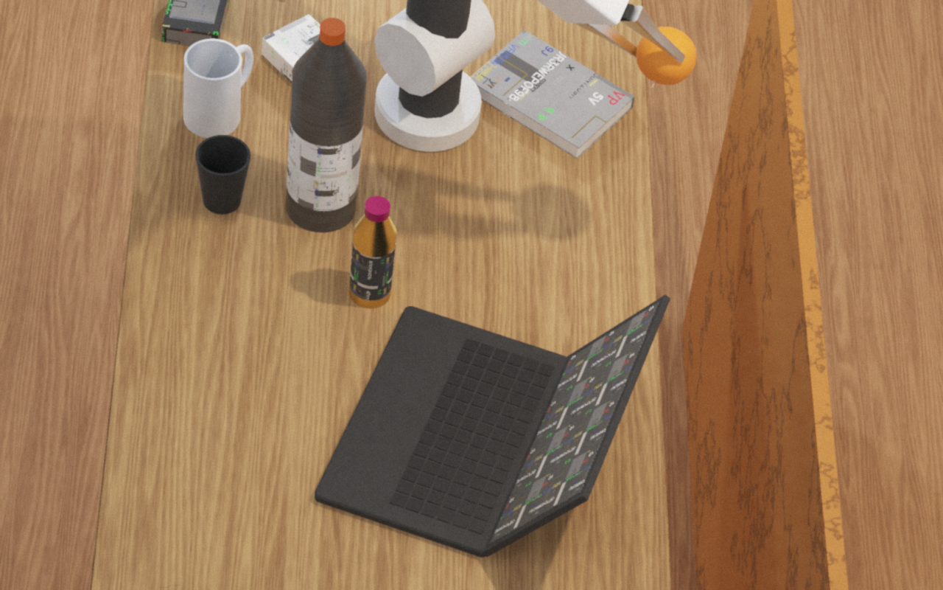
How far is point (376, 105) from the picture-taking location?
12.072 feet

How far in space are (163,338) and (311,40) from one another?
0.508 meters

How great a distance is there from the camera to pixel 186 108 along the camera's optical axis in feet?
11.946

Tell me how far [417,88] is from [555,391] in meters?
0.442

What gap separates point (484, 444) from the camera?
11.035ft

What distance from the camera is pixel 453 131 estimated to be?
365.4 cm

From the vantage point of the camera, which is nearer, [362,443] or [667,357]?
[362,443]

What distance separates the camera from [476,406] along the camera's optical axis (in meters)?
3.400

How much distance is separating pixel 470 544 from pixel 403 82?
647 mm

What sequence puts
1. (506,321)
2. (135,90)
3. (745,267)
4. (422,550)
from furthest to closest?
(135,90)
(745,267)
(506,321)
(422,550)

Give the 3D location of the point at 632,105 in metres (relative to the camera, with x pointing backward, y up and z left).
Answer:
(-3.750, 0.244, -0.208)

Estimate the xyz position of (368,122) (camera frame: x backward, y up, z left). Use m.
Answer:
(-3.698, 0.220, 0.131)

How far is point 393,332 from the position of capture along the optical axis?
11.366 feet

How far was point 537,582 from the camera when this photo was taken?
10.697 ft

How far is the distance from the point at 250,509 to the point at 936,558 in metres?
1.338

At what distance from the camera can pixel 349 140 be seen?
11.350 ft

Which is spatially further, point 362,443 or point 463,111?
point 463,111
